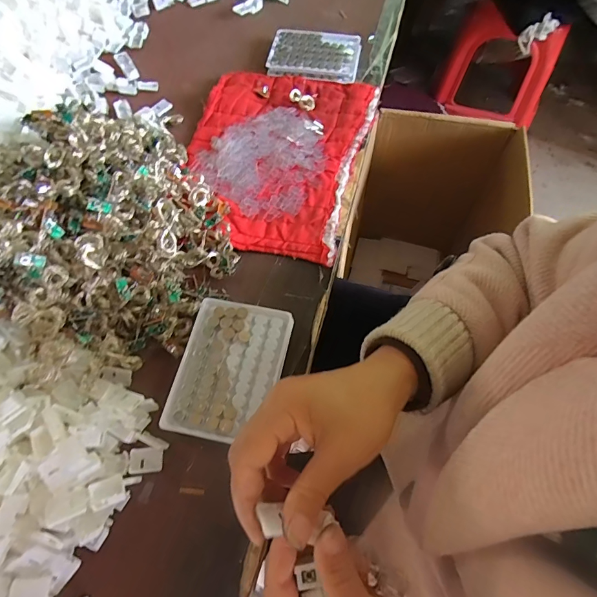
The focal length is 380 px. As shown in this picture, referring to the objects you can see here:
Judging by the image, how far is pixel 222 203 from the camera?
45.7 cm

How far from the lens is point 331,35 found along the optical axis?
1.930 ft

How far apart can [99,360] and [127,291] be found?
6.8 centimetres

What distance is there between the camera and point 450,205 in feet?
3.214

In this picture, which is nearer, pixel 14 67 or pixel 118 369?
pixel 118 369

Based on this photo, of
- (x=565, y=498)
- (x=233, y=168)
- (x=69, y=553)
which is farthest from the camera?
(x=233, y=168)

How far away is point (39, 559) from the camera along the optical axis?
0.942 feet

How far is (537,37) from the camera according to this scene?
1.045 metres

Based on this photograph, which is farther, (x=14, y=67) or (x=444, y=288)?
(x=14, y=67)

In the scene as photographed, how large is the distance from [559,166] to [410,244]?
2.392 ft

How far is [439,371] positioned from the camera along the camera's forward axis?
0.870ft

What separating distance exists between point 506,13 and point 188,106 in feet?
3.390

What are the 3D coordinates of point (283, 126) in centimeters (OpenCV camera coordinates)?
(-2.0, -22.9, 51.4)

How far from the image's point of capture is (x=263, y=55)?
0.608 metres

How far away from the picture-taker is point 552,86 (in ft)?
5.166

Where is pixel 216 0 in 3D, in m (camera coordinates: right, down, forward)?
(-0.144, -0.525, 0.678)

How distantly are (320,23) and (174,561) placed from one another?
760mm

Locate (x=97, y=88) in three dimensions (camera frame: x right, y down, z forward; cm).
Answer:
(-29.3, -30.7, 56.1)

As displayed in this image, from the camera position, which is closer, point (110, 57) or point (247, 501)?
point (247, 501)

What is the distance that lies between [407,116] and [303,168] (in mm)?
495

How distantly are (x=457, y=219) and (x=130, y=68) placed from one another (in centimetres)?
81.8

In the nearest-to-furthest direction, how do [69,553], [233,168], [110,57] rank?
1. [69,553]
2. [233,168]
3. [110,57]

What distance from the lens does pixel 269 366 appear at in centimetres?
36.5
